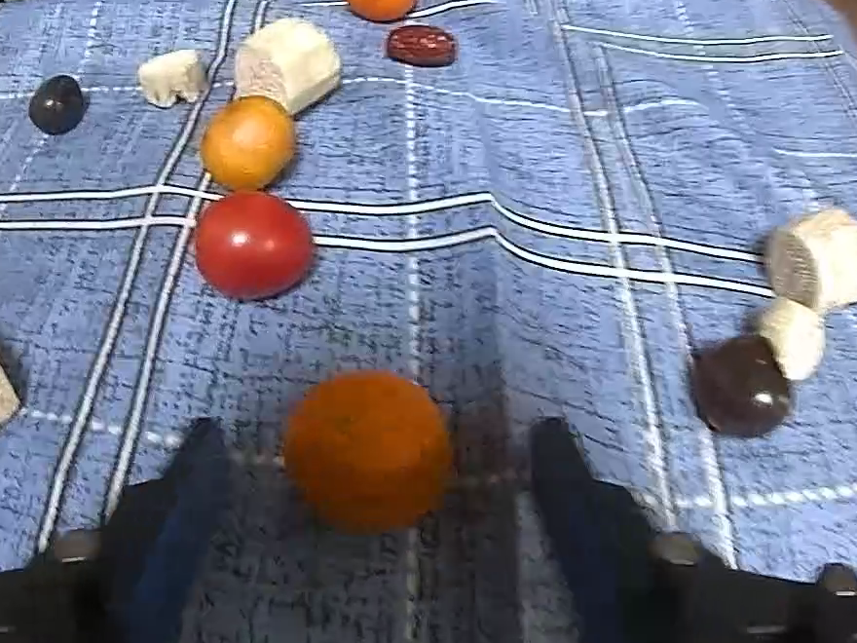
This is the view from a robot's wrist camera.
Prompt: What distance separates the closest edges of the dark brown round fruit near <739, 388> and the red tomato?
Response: approx. 0.108 m

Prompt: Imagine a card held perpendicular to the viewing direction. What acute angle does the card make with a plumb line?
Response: approx. 55°

